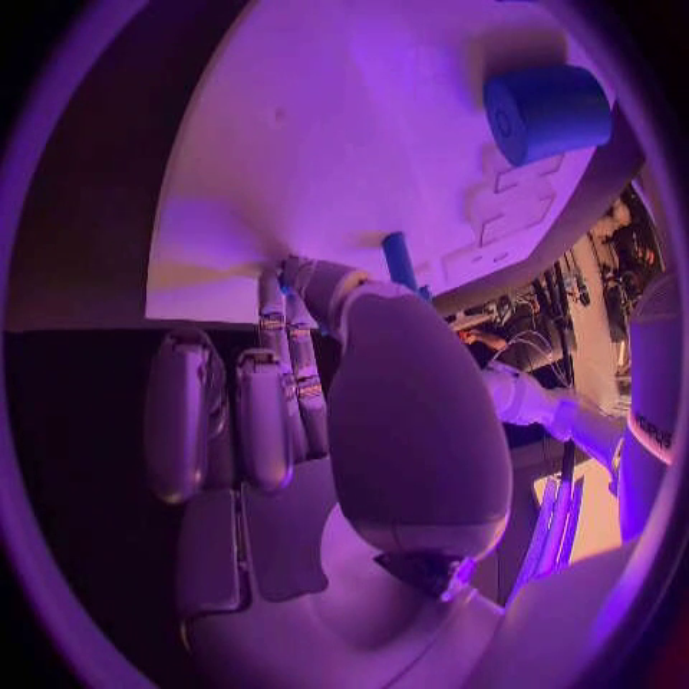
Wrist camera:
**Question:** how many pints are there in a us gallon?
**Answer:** 8 pints

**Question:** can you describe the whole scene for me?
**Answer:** a robotic hand with jointed fingers fills the lower middle of a round fisheye view, next to a pale table holding a big blue cylinder and a thinner blue one. everything is tinted purple. on the right there's another robot arm and a cluttered background with cables and equipment.

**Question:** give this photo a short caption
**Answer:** robot hand beside blue cylinders in purple light

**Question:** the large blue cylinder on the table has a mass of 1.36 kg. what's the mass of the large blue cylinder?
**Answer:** the large blue cylinder has a mass of 1.36 kg.

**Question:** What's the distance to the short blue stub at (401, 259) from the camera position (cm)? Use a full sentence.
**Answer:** The short blue stub at (401, 259) is at a depth of 11.7 centimetres.

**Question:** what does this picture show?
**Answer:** a robot hand reaching over the edge of a pale tabletop with blue cylindrical objects on it, seen through a fisheye camera under purple light.

